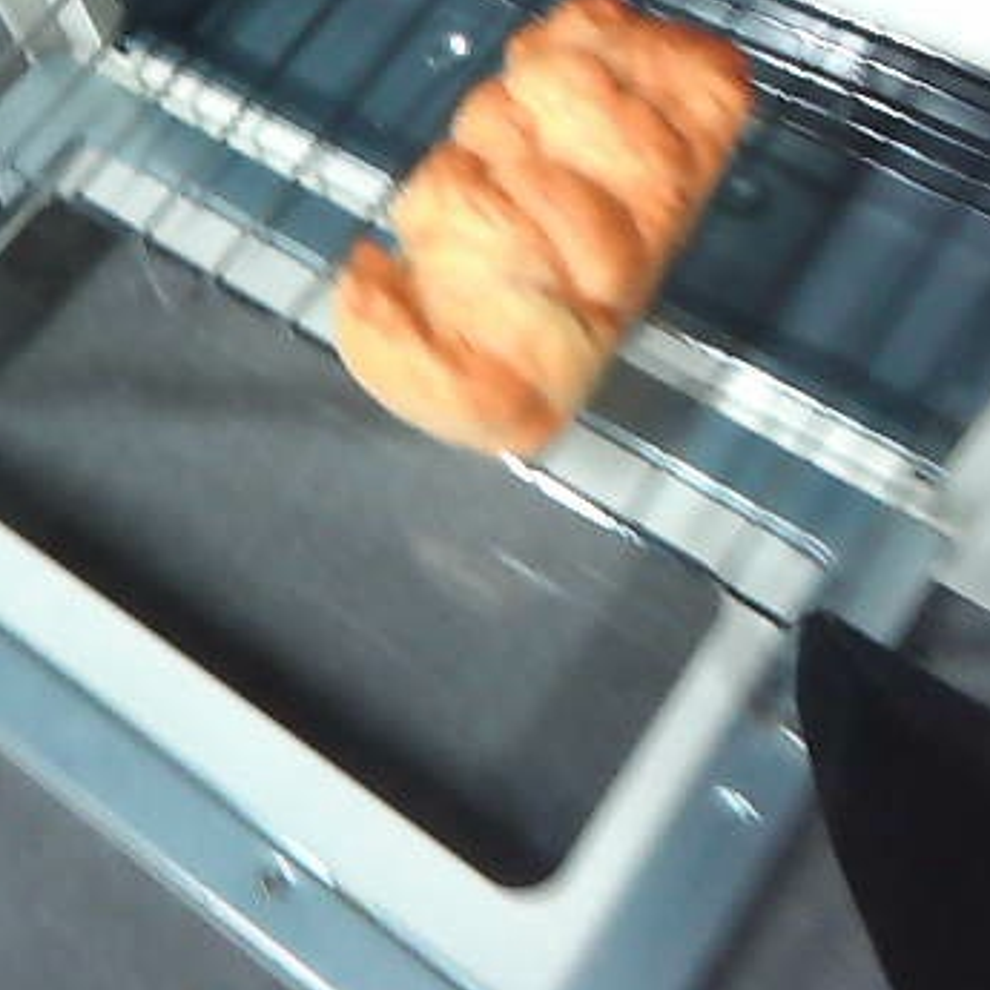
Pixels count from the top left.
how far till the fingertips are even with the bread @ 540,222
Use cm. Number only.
14.9
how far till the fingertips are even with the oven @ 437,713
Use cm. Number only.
17.8
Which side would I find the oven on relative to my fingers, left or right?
right
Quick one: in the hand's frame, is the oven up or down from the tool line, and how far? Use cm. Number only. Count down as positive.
14.0
